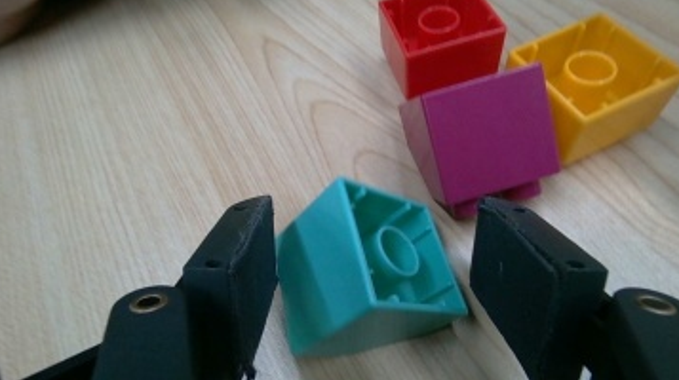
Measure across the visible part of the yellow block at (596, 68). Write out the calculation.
True size ≈ 3.6 cm
Edge pixels: (575, 25), (629, 136)
Size in pixels = √((629 - 575)² + (136 - 25)²) = 123 px
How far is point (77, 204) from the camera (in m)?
0.144
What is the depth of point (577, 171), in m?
0.120
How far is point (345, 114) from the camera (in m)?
0.146
